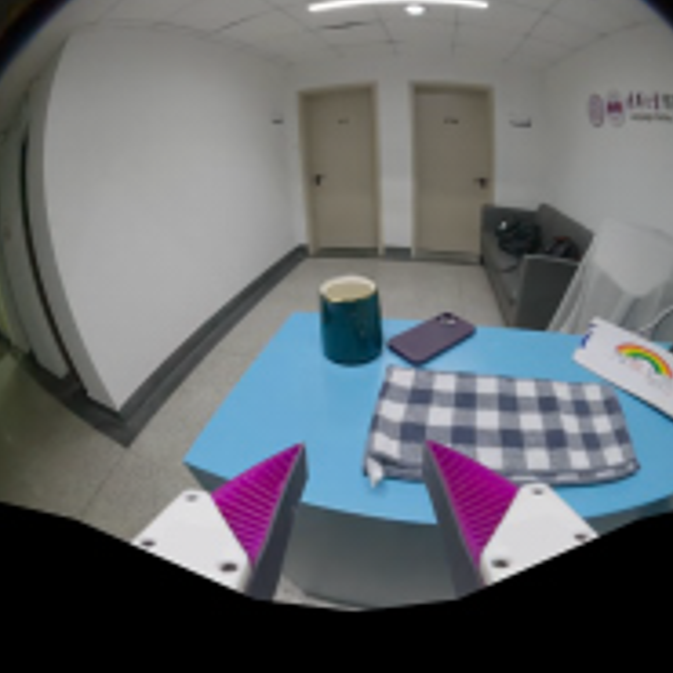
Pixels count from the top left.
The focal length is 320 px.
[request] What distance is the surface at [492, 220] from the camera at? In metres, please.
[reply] 3.15 m
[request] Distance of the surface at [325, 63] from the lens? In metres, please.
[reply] 2.77 m
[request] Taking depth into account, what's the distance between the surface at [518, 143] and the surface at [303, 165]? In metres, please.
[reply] 2.64 m
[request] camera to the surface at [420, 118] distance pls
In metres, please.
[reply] 2.97 m
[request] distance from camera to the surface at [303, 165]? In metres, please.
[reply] 3.51 m
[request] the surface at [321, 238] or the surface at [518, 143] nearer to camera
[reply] the surface at [518, 143]
